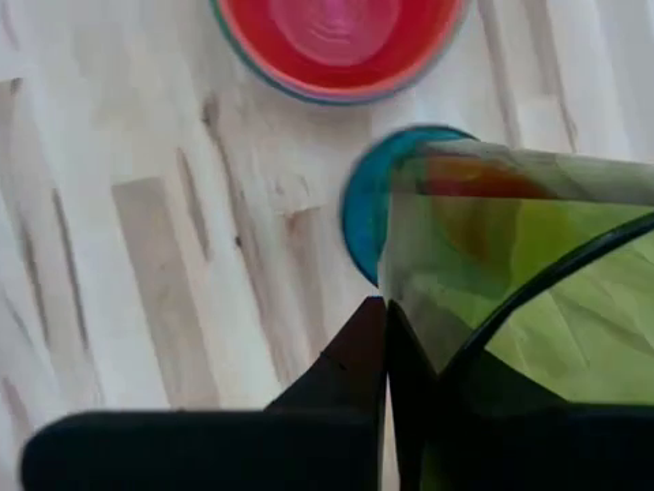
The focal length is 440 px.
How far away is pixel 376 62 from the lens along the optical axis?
349 mm

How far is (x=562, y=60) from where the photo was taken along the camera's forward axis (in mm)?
366

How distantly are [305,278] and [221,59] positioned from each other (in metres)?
0.196

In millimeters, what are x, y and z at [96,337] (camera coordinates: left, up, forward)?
(199, -80, 392)

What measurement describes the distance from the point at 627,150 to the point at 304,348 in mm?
337

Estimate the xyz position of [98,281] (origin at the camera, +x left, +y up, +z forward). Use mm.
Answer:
(195, -31, 387)

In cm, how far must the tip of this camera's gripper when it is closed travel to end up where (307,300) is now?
28.0

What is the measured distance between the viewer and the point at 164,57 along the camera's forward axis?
1.217 ft

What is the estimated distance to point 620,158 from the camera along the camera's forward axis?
0.379m

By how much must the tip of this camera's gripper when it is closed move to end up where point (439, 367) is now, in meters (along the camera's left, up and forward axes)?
(-0.002, -0.001, -0.038)

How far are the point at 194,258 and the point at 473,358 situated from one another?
341 mm

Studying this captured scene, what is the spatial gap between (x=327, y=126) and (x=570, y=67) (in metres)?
0.215

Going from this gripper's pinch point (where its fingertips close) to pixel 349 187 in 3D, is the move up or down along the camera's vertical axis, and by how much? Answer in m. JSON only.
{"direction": "up", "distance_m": 0.068}

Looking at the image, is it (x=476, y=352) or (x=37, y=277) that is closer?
(x=476, y=352)

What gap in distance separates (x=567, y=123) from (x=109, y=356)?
448 millimetres

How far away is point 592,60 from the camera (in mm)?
366

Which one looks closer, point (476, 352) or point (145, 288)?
point (476, 352)

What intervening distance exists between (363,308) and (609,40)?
1.327ft

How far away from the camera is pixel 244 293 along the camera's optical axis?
15.19 inches

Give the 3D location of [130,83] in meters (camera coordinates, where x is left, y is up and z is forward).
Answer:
(0.162, 0.133, 0.373)

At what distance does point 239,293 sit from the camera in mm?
386

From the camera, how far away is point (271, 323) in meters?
0.388

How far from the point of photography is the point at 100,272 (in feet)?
1.267

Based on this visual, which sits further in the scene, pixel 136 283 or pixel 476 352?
pixel 136 283

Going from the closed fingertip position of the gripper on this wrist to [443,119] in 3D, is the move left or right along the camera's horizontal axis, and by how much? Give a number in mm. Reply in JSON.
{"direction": "right", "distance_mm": 83}
